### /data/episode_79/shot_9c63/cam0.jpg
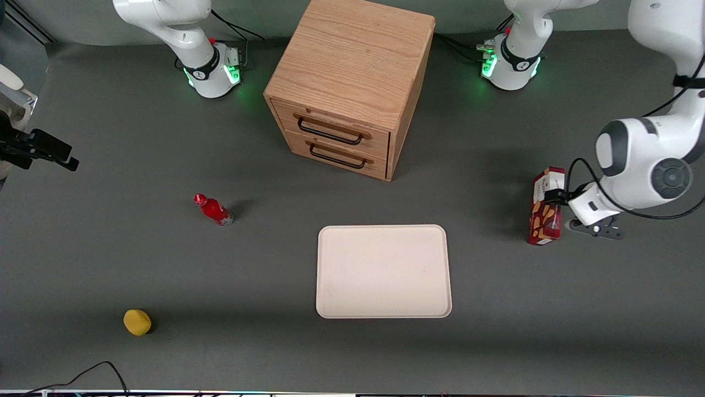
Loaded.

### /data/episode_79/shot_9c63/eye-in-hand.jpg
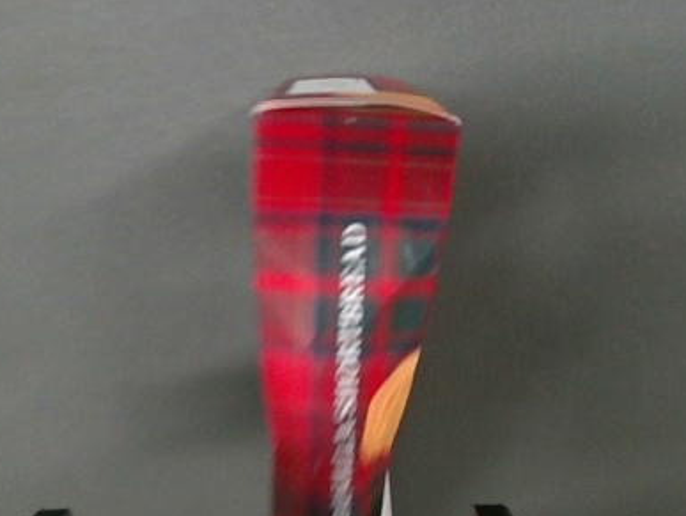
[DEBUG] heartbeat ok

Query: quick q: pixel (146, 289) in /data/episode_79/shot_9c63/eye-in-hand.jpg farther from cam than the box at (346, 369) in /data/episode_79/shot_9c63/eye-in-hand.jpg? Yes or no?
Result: yes
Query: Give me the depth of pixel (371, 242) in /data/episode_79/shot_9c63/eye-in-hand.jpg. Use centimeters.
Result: ~14.1 centimetres
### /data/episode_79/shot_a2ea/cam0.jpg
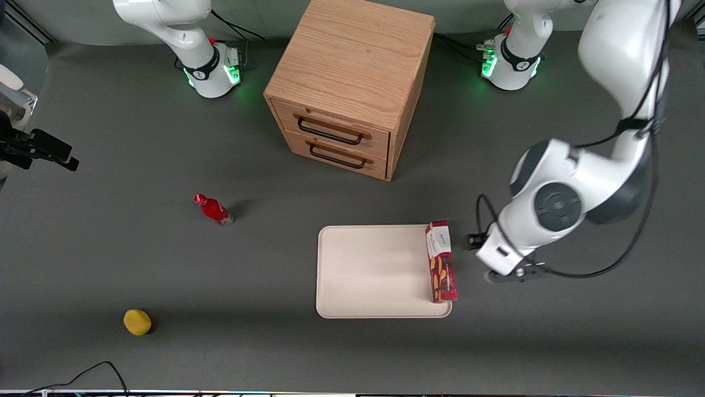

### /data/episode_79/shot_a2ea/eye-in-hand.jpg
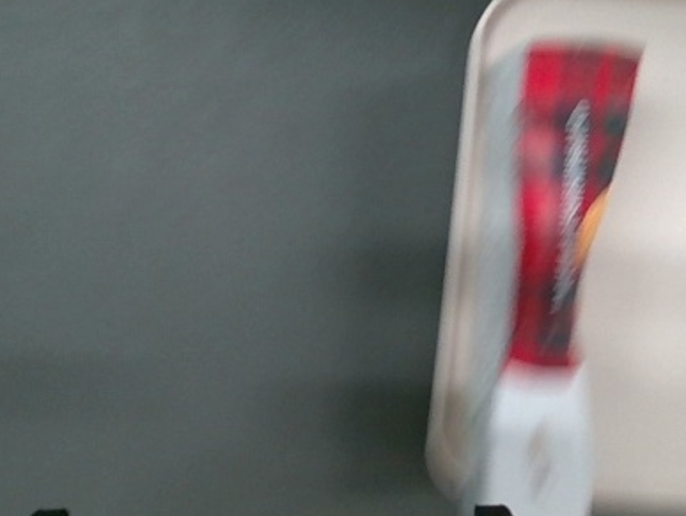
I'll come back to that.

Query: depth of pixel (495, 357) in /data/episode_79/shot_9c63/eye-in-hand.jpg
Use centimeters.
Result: ~25.5 centimetres
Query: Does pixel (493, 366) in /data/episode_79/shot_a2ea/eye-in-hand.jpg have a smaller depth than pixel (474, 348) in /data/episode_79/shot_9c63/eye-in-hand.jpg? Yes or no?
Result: no
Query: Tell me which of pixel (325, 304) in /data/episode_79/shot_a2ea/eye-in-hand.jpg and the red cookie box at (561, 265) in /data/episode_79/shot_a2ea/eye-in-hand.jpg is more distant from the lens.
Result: pixel (325, 304) in /data/episode_79/shot_a2ea/eye-in-hand.jpg
